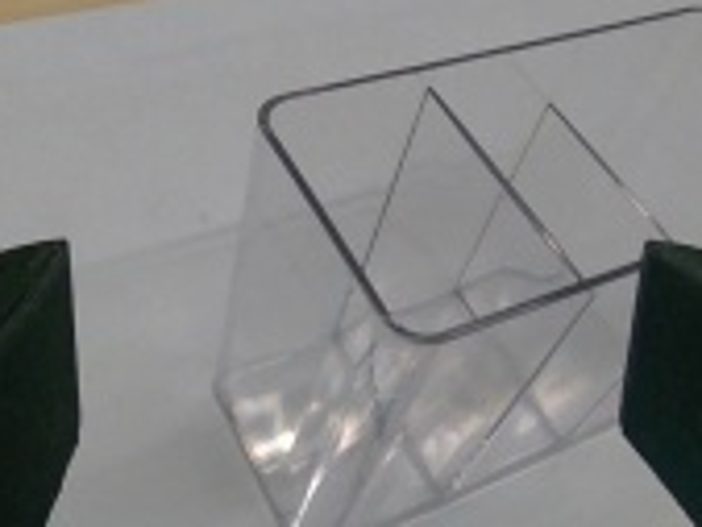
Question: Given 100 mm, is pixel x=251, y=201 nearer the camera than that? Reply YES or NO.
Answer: NO

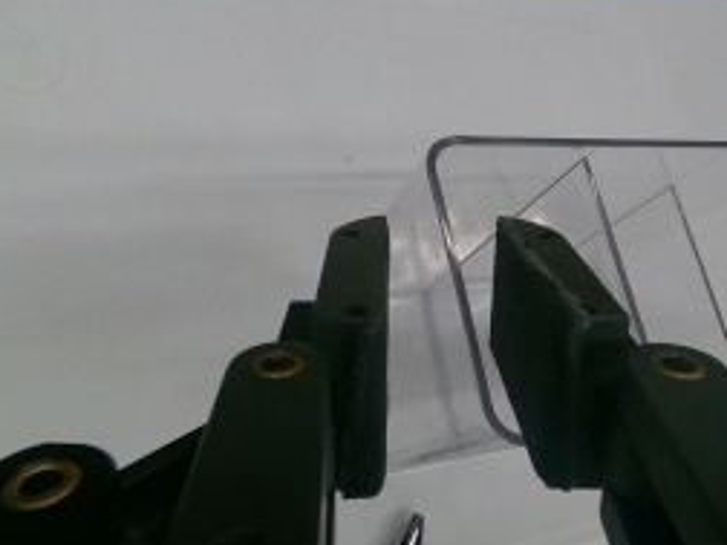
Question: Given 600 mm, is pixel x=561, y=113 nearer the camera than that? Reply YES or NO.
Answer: YES

